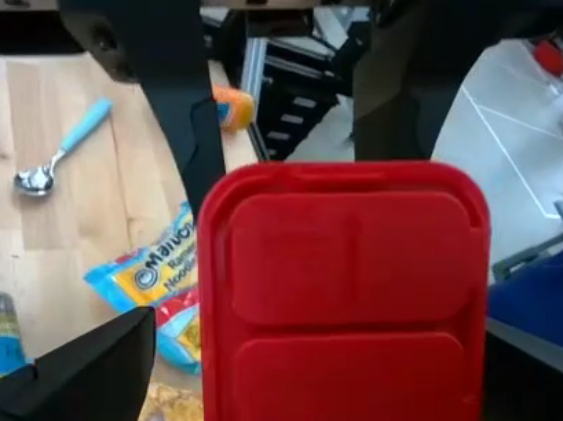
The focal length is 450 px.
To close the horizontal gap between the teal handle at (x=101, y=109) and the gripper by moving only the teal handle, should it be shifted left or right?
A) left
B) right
B) right

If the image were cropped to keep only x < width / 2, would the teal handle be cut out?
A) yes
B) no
B) no

